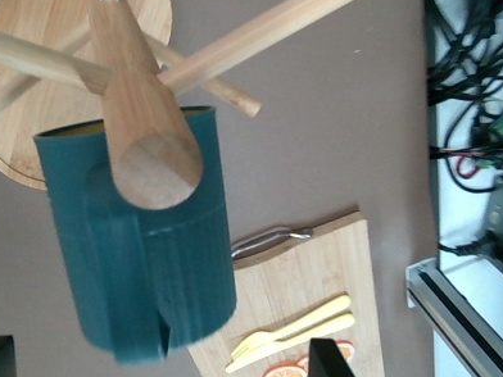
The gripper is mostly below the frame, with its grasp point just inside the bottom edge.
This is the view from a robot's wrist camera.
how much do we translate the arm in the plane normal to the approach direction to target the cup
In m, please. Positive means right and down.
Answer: -0.004, -0.028
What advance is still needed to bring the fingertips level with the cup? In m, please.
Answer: 0.013
